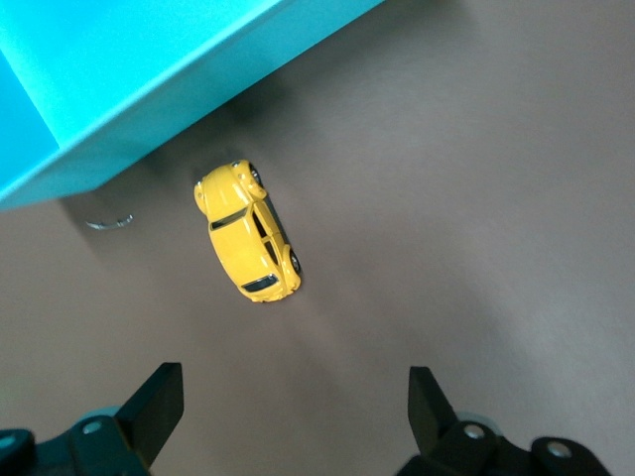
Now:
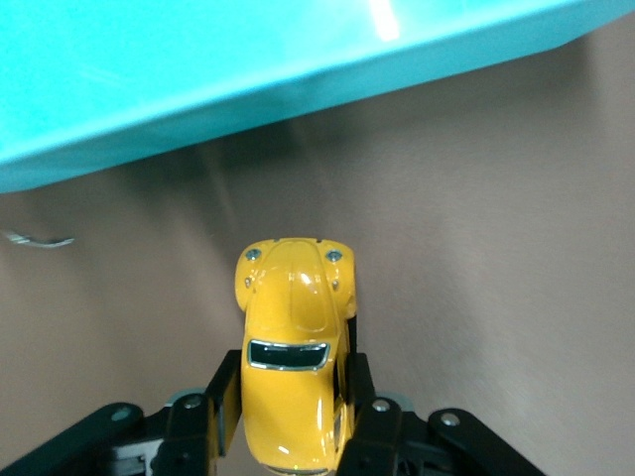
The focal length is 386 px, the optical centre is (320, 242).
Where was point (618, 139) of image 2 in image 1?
[489, 27]
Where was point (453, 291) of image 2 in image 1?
[407, 174]
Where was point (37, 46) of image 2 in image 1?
[79, 86]
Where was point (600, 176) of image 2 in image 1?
[485, 57]
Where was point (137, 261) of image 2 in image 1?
[179, 218]
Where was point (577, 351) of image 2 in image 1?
[511, 193]
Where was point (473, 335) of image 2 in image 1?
[431, 203]
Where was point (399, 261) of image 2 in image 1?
[361, 163]
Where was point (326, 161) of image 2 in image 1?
[291, 105]
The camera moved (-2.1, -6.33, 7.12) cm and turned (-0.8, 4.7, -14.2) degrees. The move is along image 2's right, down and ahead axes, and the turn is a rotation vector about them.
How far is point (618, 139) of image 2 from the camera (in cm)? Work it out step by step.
Match in image 1: (489, 27)
Lens distortion: small
With the camera's turn undone = (489, 27) rotated by (0.8, -4.7, 14.2) degrees = (500, 71)
Disparity in x = 500 − 618 = -118 px
Pixels from centre = 500 − 320 = 180 px
Depth = (focal length × move right − pixels from centre × move ahead) ÷ disparity = (386 × (-2.1) − 180 × 7.12) ÷ (-118) = (-810.6 − 1281.6) ÷ (-118) = -2092.2 ÷ (-118) = 17.7 cm
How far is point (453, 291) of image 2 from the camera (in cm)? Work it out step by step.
Match in image 1: (407, 174)
Lens distortion: small
With the camera's turn undone = (407, 174) rotated by (0.8, -4.7, 14.2) degrees = (389, 189)
Disparity in y = 189 − 291 = -102 px
Pixels from centre = 189 − 242 = -53 px
Depth = (focal length × move down − pixels from centre × move ahead) ÷ disparity = (386 × (-6.33) − (-53) × 7.12) ÷ (-102) = (-2443.38 − (-377.36)) ÷ (-102) = -2066.02 ÷ (-102) = 20.3 cm
